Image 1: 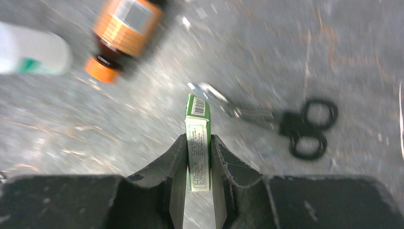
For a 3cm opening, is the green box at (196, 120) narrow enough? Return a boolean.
true

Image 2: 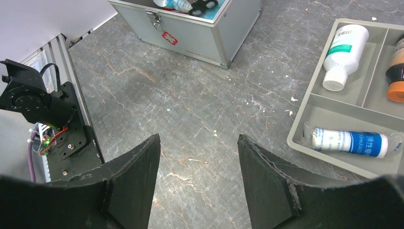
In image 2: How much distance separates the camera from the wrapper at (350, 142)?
26.5cm

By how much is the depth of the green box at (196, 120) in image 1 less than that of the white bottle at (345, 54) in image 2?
17.1cm

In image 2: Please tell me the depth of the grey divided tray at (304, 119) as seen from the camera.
32.3cm

